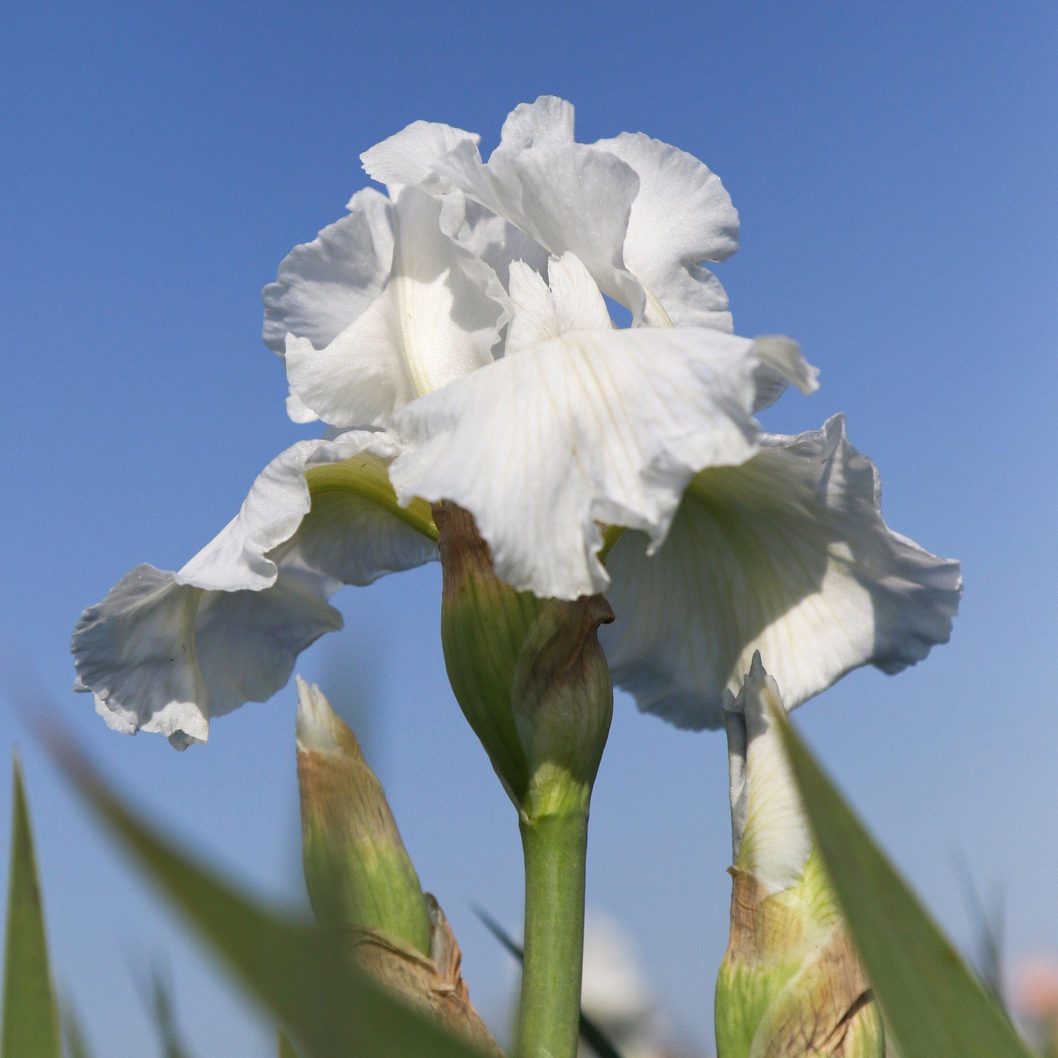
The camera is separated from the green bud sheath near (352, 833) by twenty-two centimetres.
